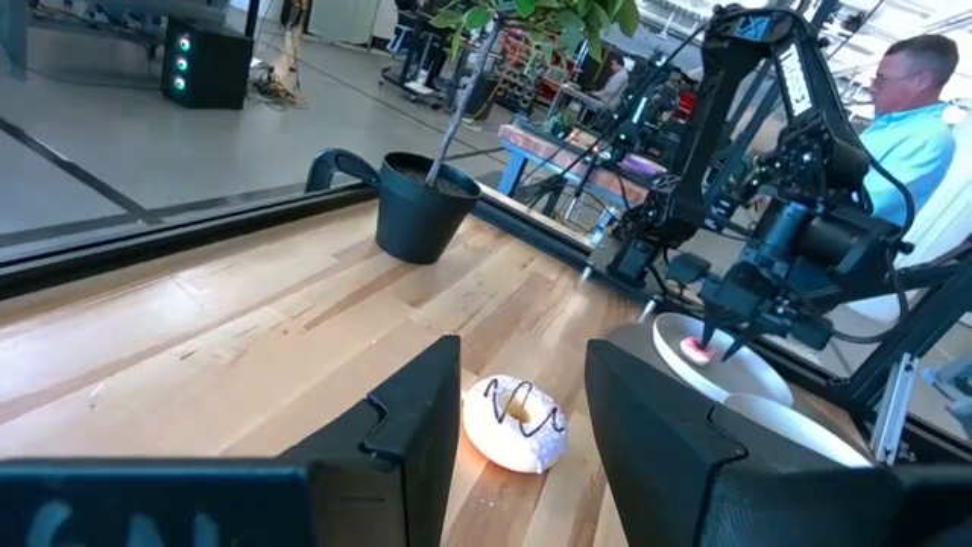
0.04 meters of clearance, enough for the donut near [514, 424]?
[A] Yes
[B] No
B
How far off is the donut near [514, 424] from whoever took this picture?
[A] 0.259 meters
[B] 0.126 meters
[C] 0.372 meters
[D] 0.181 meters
C
